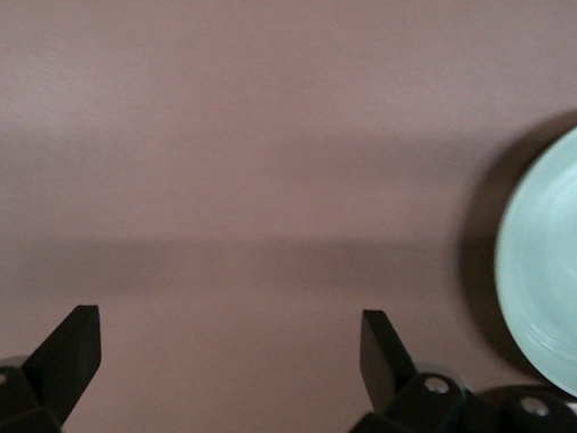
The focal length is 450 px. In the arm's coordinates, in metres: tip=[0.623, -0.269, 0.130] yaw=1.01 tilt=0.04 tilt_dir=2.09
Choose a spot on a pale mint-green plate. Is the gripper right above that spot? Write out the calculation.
Pale mint-green plate: pixel (559, 241)
Going straight down, the gripper lands at: (240, 245)
Error right in the image ≈ 0.211 m
Error up in the image ≈ 0.000 m
Image right, in the arm's axes = (cos(yaw), sin(yaw)) = (cos(1.01), sin(1.01)) = (0.532, 0.847)
Image up, in the arm's axes = (-sin(yaw), cos(yaw)) = (-0.847, 0.532)
Move = error right * image right + error up * image up = 0.211 * (0.532, 0.847) + 0.000 * (-0.847, 0.532) = (0.112, 0.179) m
New position = tip + move = (0.623, -0.269) + (0.112, 0.179) = (0.735, -0.090) m
Distance to move = sqrt(0.112^2 + 0.179^2) = 0.211 m
Lined up (within 0.02 m)? 0.211 >= 0.02, so no
